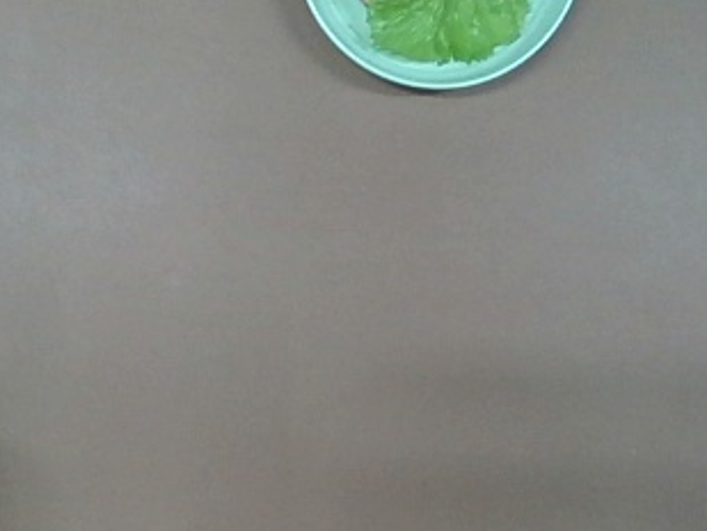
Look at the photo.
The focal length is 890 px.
The distance between the lens and the spot at pixel (284, 520) is 64.1 centimetres.
The camera is separated from the spot at pixel (689, 458) by 67.3 centimetres.
The photo places the spot at pixel (163, 445) at a depth of 63.2 centimetres.
